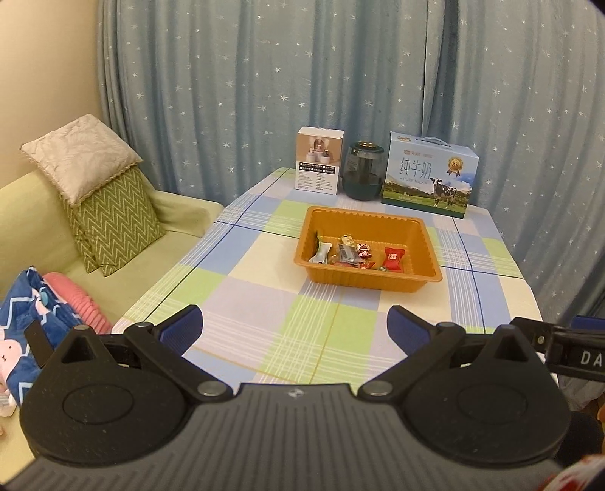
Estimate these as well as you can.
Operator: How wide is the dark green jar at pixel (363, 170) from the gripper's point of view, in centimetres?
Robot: approx. 9.9cm
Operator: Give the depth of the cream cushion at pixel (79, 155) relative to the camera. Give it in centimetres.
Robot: approx. 84.0cm
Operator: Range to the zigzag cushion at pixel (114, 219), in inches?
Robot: approx. 38.7in
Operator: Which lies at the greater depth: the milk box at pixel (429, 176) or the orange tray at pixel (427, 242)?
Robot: the milk box
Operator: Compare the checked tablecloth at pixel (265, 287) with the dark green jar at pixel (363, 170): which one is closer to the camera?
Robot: the checked tablecloth
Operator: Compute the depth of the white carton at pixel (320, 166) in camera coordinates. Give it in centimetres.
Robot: approx. 82.3cm
